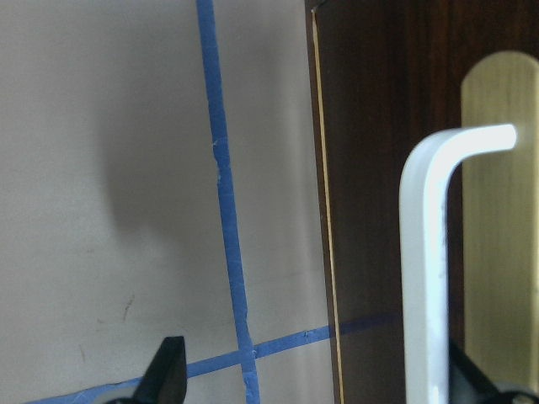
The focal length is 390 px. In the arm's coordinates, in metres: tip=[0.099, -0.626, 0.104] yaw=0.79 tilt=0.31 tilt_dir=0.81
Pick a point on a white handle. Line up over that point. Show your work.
White handle: pixel (429, 167)
Going straight down, the gripper lands at: (242, 273)
Error right in the image ≈ 0.019 m
Error up in the image ≈ 0.071 m
Image right, in the arm's axes = (cos(yaw), sin(yaw)) = (cos(0.79), sin(0.79)) = (0.704, 0.710)
Image up, in the arm's axes = (-sin(yaw), cos(yaw)) = (-0.710, 0.704)
Move = error right · image right + error up · image up = 0.019 · (0.704, 0.710) + 0.071 · (-0.710, 0.704) = (-0.037, 0.063) m
New position = tip + move = (0.099, -0.626) + (-0.037, 0.063) = (0.062, -0.563) m
Length of the move = √((-0.037)² + 0.063²) = 0.073 m
Lined up already (within 0.02 m)? 0.073 ≥ 0.02, so no
